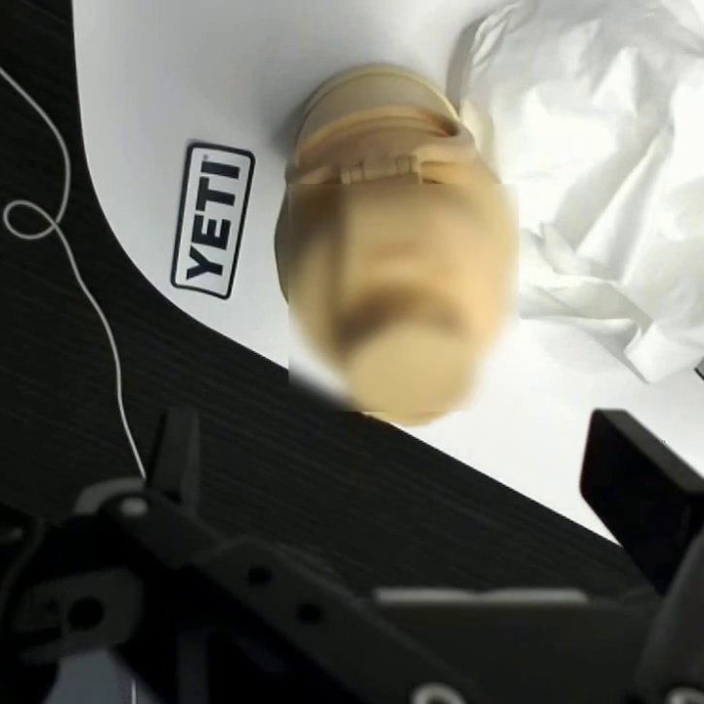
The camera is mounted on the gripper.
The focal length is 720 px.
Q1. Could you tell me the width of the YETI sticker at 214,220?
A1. 0.042 metres

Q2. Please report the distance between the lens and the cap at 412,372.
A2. 0.213 metres

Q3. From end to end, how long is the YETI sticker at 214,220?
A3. 0.100 metres

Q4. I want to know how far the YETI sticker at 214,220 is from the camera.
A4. 0.466 metres

